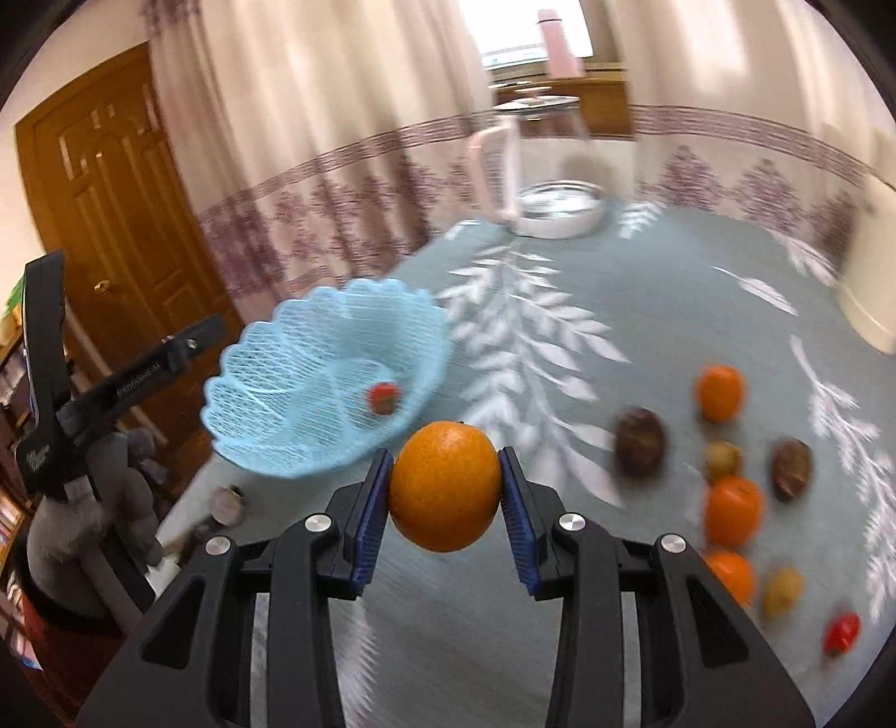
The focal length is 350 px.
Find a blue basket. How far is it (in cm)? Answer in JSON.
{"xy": [284, 410], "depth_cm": 28.9}
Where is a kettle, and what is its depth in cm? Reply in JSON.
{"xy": [552, 195], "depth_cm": 43.9}
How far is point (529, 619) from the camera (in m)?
0.140
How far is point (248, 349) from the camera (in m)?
0.297
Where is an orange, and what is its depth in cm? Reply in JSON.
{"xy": [446, 474], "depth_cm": 9.7}
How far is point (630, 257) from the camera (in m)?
0.343
